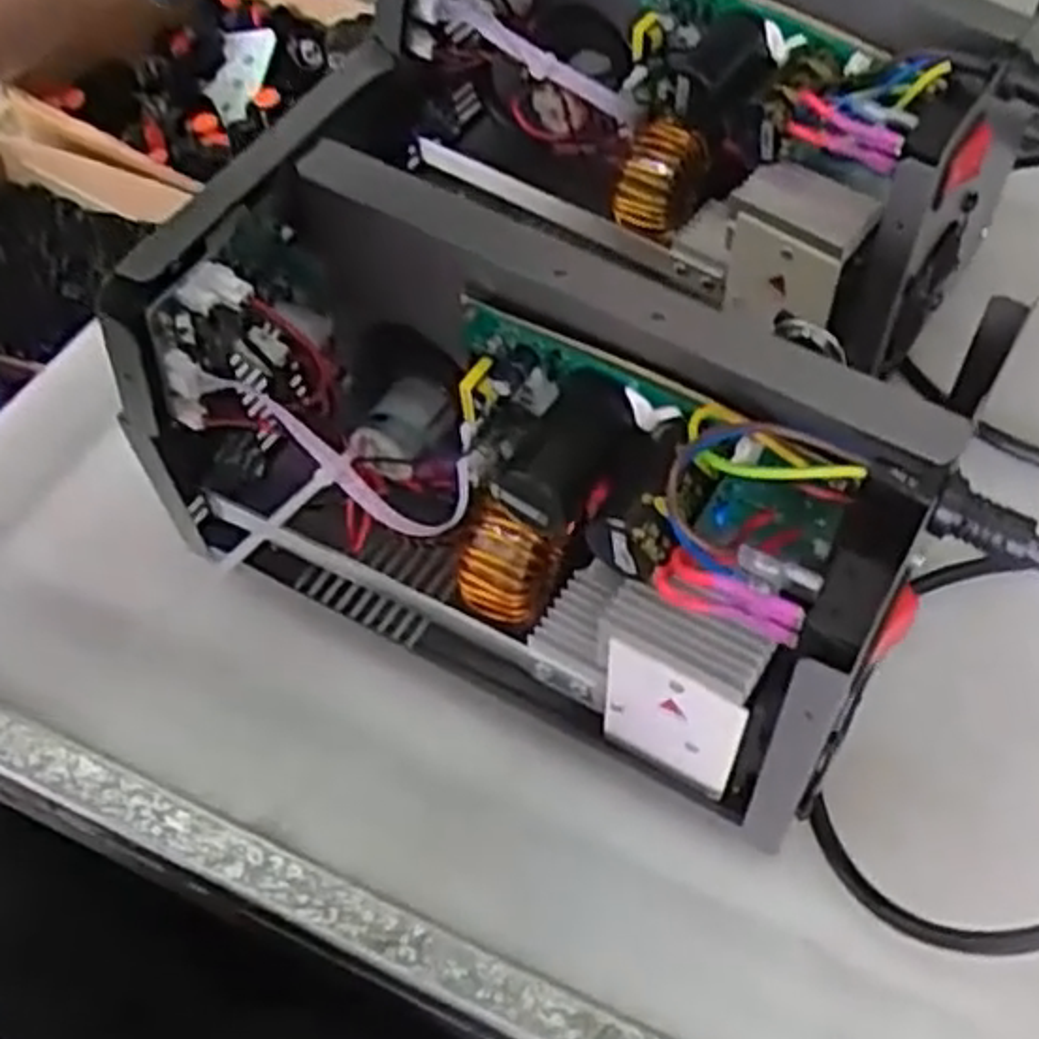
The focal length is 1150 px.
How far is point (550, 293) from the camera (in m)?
0.364
